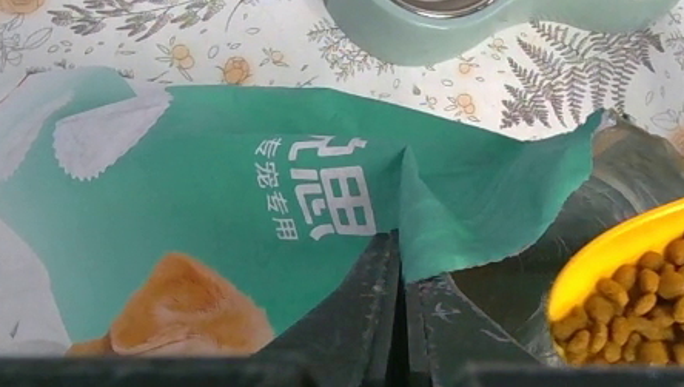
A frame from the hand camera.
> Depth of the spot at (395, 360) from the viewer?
0.091 m
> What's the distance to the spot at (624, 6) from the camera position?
0.460 m
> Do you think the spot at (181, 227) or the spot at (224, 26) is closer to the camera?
the spot at (181, 227)
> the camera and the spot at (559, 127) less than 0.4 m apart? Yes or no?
no
